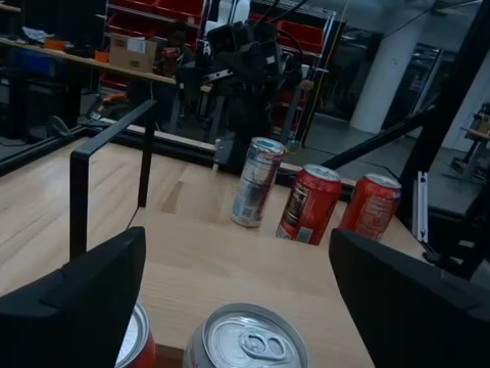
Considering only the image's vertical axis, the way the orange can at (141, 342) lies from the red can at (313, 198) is down.
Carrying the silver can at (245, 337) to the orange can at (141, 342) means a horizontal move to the left in the frame.
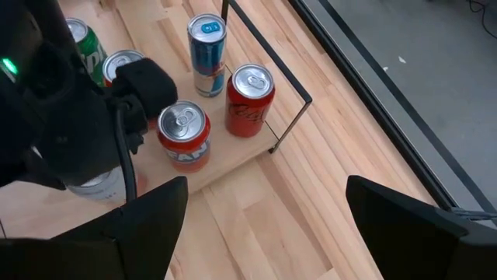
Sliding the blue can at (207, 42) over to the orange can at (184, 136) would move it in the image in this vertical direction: down.
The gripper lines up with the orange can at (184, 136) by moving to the left.
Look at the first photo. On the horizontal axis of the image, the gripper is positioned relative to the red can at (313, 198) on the left.
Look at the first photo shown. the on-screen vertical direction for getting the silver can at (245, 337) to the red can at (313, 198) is up
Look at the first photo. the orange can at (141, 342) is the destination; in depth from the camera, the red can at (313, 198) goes closer
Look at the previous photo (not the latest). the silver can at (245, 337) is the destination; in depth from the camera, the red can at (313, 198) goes closer
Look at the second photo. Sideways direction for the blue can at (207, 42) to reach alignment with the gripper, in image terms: right.
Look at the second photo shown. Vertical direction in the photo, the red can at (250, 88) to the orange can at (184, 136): down.
